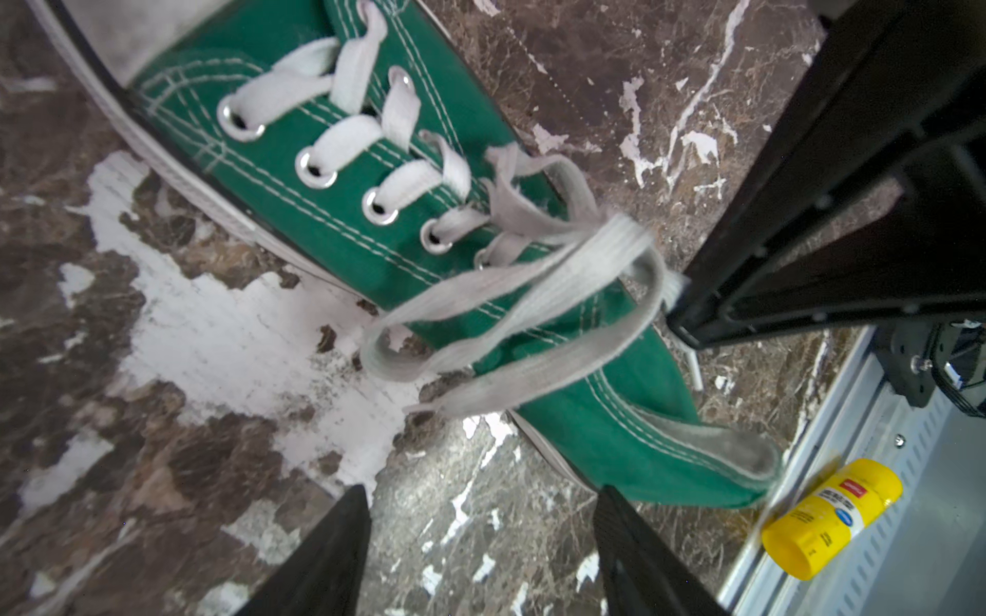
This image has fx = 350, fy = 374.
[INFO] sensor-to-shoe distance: 3.4in
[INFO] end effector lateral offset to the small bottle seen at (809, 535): right 7.4in
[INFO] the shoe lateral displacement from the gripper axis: left 1.6in
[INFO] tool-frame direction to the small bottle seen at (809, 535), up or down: down
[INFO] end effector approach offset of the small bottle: 2.2in
